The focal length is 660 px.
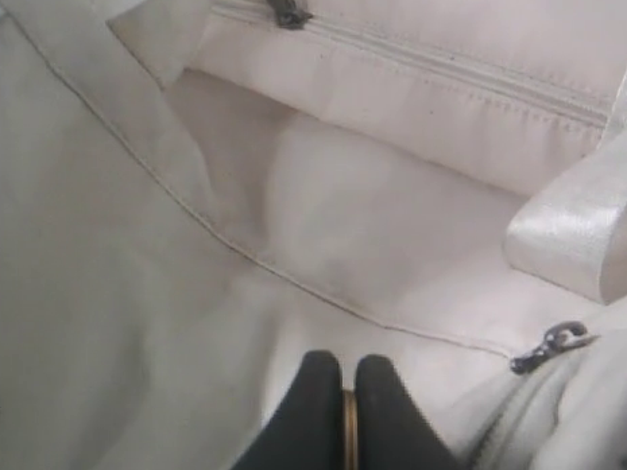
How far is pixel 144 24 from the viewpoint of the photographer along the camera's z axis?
0.696 ft

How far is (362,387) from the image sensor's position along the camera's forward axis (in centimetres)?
10.2

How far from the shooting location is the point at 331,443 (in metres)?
0.089

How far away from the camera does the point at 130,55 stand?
224 mm

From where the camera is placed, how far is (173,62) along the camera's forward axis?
8.99 inches

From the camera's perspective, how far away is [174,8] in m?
0.217

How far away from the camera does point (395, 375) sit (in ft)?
0.352

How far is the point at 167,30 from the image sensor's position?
0.219m
